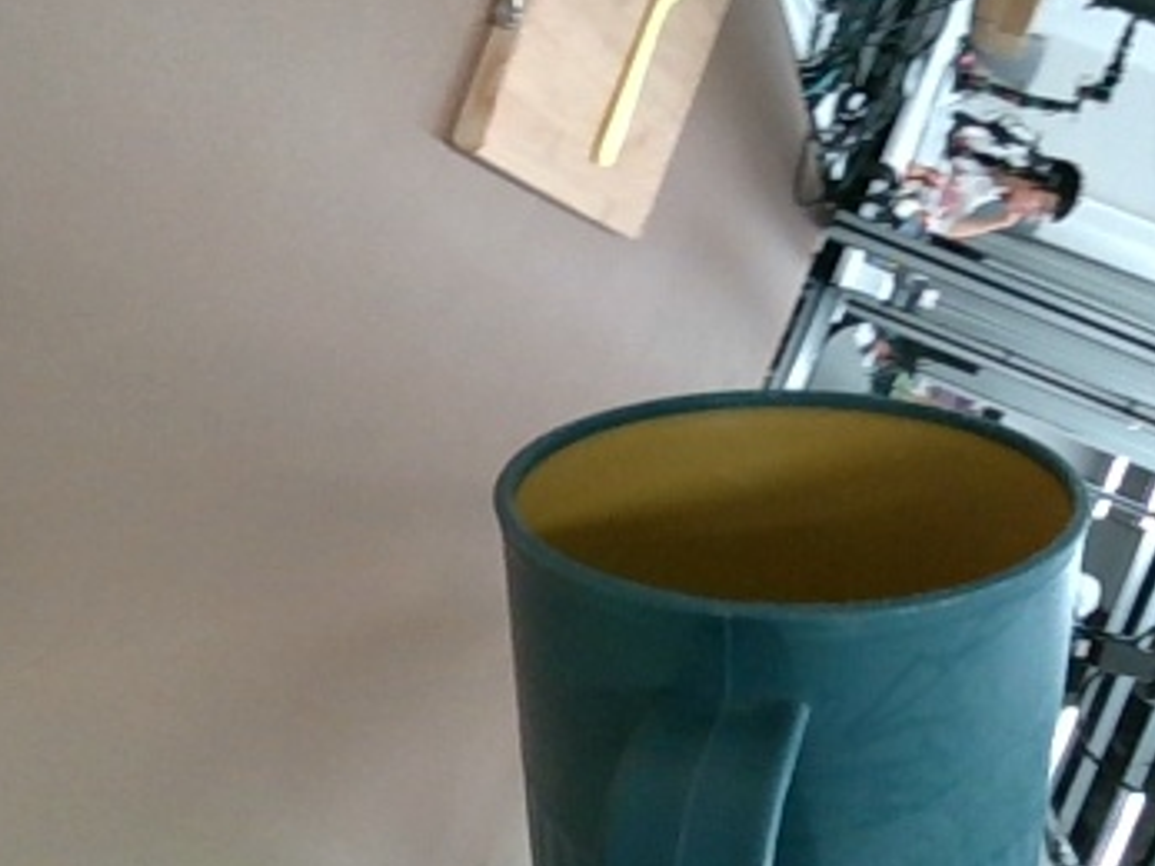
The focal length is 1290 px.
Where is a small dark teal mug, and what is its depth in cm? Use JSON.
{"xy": [883, 551], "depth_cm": 20.5}
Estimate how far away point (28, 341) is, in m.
0.404
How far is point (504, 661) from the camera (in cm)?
113.6
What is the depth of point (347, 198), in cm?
55.8
